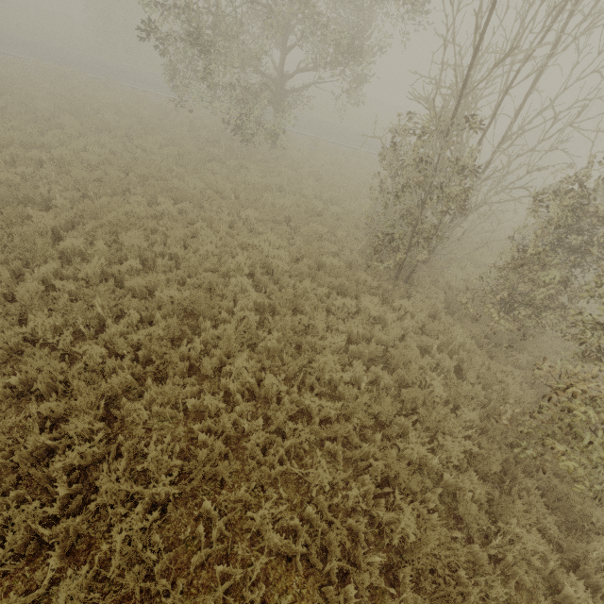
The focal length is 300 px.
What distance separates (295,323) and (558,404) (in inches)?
176

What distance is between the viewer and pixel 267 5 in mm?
11633

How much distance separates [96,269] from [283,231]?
544cm

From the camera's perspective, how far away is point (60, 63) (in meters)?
21.0

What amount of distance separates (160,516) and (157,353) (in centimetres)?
261

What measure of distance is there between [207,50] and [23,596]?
1324cm

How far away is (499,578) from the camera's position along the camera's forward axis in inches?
165

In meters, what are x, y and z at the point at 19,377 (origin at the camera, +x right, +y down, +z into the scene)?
(-4.33, 1.15, 4.62)

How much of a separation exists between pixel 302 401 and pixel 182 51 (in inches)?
638

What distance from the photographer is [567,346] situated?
8609 mm

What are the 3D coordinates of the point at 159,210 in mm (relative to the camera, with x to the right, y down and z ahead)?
(-4178, -2679, 8883)

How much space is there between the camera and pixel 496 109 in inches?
253

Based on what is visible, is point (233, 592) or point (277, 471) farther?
point (277, 471)

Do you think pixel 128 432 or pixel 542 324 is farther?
pixel 542 324

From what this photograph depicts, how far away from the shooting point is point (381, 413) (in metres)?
5.52

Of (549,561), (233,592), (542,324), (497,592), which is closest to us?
(233,592)

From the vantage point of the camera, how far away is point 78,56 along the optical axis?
79.0 feet

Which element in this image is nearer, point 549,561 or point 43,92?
point 549,561

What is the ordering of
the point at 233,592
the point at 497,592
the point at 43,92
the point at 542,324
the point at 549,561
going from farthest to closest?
the point at 43,92 > the point at 542,324 > the point at 549,561 > the point at 497,592 > the point at 233,592

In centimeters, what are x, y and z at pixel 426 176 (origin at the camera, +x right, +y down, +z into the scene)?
(282, -286, 686)

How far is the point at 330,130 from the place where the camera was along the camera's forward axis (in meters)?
22.8
